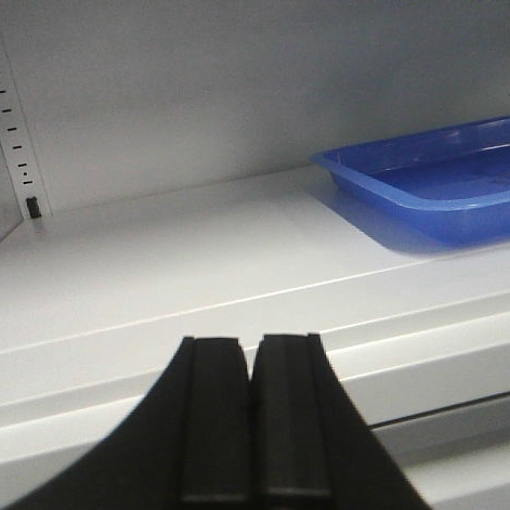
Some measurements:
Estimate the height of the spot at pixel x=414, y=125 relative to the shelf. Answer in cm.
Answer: 1.8 cm.
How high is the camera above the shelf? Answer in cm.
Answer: 12.1 cm.
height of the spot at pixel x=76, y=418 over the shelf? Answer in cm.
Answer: 0.0 cm.
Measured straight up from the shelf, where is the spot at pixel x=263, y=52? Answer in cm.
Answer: 13.0 cm.
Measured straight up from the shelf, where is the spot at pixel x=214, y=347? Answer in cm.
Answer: 6.9 cm.
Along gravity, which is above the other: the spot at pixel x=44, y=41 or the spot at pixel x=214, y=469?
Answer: The spot at pixel x=44, y=41.
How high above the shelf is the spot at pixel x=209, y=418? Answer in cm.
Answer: 6.8 cm.
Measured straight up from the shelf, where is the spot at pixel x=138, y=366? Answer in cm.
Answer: 0.0 cm.
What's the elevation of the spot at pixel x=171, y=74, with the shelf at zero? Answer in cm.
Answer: 12.3 cm.
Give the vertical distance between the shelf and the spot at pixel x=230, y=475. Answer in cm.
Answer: 6.8 cm.
